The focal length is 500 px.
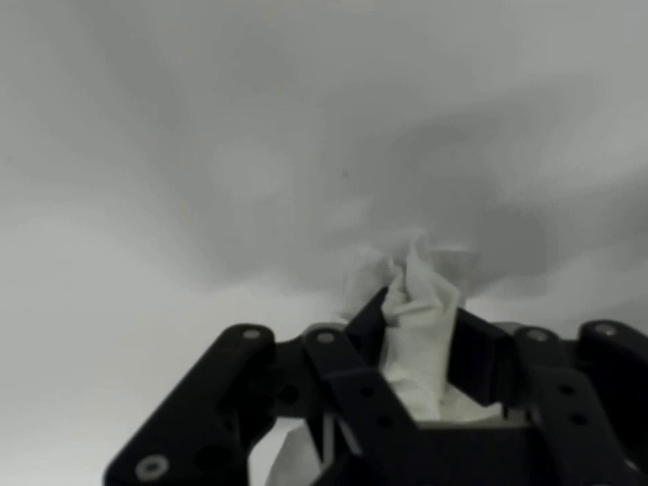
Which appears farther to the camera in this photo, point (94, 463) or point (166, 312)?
point (94, 463)

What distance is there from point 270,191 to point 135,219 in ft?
0.148

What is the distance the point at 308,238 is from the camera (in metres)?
0.159

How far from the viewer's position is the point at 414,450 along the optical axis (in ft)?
0.260

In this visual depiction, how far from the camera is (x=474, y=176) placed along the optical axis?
0.151m

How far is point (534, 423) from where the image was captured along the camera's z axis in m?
0.089

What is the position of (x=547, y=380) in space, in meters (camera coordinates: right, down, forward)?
(0.044, 0.027, 0.098)

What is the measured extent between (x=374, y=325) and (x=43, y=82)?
120 mm

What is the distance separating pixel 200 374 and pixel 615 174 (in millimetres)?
131

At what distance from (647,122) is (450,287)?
0.240 ft

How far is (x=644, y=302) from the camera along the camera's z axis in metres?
0.163

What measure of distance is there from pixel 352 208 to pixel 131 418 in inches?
4.53

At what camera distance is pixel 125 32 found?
140 mm

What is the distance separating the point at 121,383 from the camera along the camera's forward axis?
7.03 inches

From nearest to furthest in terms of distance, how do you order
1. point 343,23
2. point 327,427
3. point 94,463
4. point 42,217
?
point 327,427
point 343,23
point 42,217
point 94,463

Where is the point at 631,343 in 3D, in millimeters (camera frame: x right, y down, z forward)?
(71, 23, 116)

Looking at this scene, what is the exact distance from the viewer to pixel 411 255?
15.7cm

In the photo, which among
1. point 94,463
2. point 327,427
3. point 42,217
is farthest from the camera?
point 94,463

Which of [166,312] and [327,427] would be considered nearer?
[327,427]

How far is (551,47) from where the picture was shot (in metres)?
0.139

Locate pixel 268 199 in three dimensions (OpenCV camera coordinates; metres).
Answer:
(-0.017, -0.014, 0.155)

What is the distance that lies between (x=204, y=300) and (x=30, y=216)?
62 mm

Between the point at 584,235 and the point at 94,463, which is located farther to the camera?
the point at 94,463
